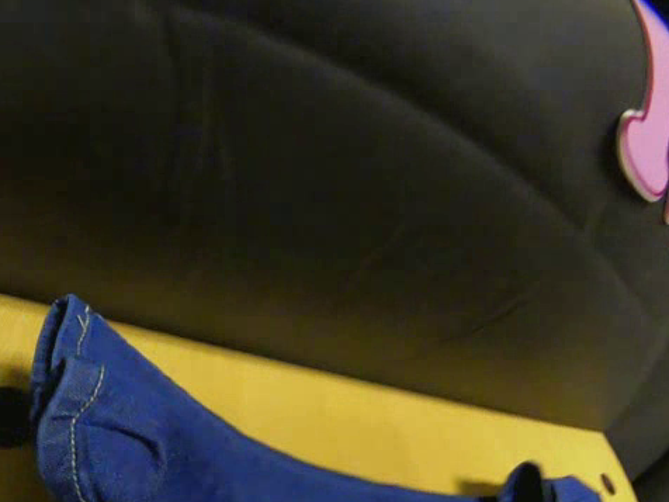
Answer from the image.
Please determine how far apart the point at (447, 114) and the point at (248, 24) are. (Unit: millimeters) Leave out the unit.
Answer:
104
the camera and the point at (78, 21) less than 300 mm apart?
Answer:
Yes
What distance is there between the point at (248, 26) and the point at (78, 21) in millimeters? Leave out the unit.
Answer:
68
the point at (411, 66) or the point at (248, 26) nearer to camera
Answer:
point at (248, 26)
